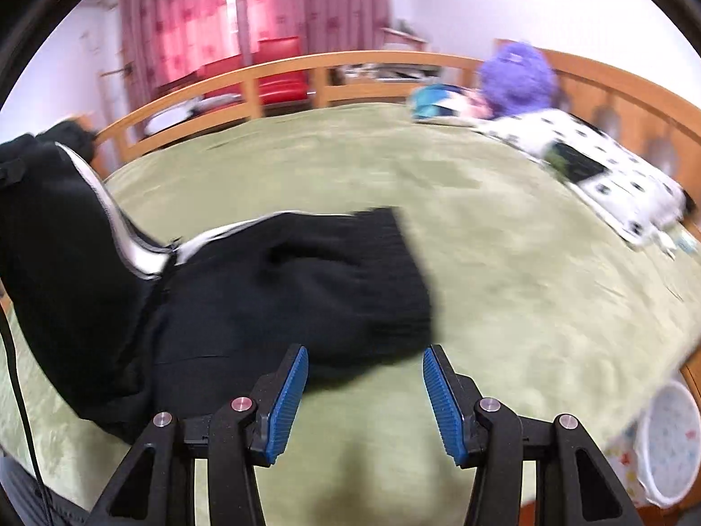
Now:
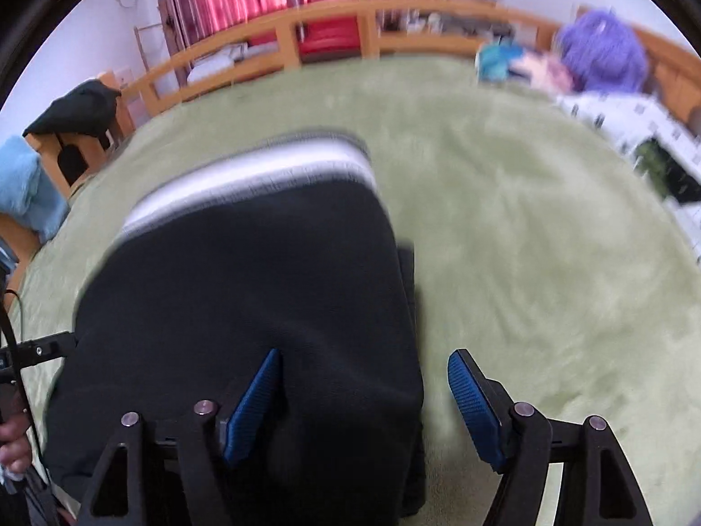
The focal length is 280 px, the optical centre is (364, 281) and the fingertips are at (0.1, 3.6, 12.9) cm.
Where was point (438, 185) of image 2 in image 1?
[398, 197]
